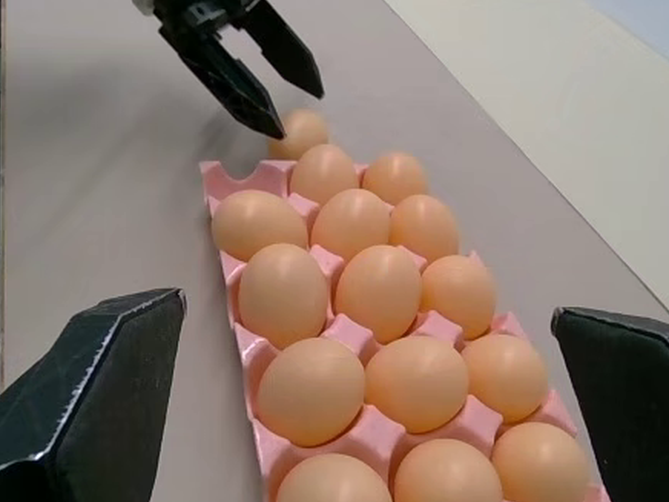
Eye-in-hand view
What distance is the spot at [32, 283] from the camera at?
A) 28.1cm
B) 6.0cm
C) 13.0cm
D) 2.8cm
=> A) 28.1cm
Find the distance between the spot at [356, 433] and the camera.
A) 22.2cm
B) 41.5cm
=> A) 22.2cm
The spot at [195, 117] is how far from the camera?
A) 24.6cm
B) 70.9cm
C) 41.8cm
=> C) 41.8cm
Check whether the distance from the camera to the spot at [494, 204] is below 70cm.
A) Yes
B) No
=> A) Yes
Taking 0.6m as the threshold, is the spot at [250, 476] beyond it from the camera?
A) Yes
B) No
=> B) No
